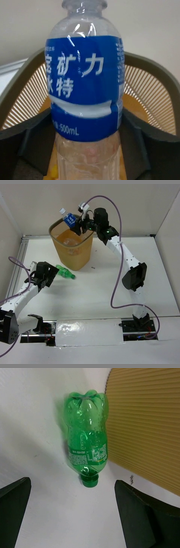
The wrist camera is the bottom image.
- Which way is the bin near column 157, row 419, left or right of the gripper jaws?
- Right
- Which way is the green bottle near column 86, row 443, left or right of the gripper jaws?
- Right
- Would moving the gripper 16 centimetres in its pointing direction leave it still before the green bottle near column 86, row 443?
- No
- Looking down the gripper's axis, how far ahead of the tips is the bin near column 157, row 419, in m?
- 0.084 metres
